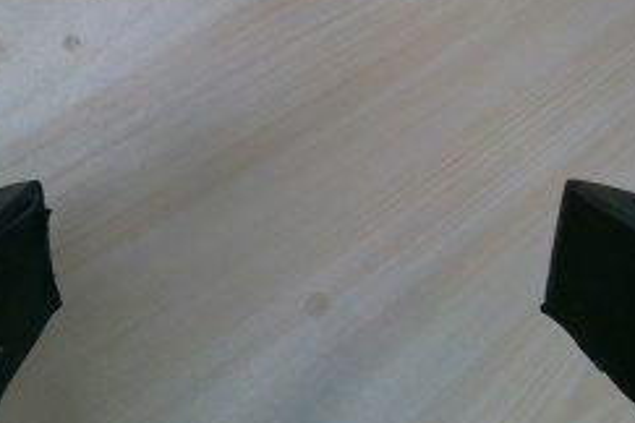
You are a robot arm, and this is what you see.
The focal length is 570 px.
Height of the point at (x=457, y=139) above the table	0.0 cm
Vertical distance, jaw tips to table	2.3 cm
